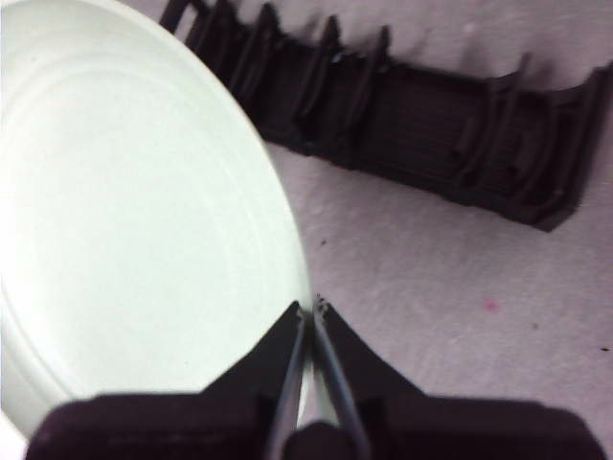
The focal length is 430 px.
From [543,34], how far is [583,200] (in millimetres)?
163

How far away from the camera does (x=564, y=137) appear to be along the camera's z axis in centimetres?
34.1

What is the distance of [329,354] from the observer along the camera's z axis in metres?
0.10

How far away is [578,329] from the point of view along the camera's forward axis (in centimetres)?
35.8

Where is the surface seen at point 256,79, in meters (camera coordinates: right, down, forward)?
(-0.060, -0.155, 0.449)

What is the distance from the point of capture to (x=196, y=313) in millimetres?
170

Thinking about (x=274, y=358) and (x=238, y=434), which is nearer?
(x=238, y=434)

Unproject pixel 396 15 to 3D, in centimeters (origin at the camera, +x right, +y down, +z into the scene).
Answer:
(8.5, -22.1, 45.1)

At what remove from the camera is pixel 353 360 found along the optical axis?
3.68 inches

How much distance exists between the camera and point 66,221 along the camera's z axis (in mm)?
177

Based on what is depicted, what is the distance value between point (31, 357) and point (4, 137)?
0.10 meters

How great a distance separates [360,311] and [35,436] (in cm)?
36.3

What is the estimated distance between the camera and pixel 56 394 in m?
0.20

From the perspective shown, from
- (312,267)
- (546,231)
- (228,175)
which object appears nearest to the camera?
(228,175)

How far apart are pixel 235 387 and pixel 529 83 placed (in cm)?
42.1

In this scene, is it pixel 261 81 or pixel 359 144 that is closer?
pixel 359 144

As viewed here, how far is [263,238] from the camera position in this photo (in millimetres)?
150

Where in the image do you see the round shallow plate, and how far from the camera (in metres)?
(134, 220), 0.168 metres
